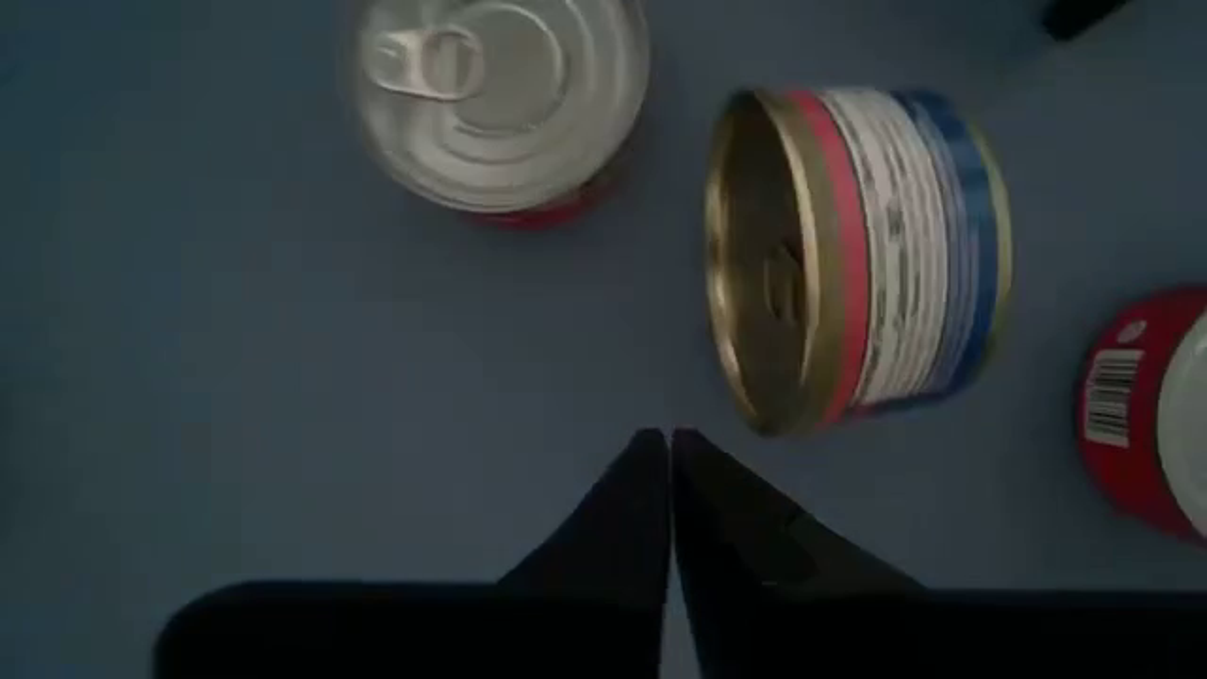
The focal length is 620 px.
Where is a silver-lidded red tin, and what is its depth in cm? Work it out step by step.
Location: (502, 104)
Edges: (357, 107), (640, 107)
Apparent size = 640 - 357 = 283 px
Actual size ≈ 7.8 cm
Distance from the camera = focal length · actual size / apparent size = 620 · 7.8 / 283 = 17.1 cm
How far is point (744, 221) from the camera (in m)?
0.165
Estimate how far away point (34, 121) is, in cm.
20.7
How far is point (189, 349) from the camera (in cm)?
20.4
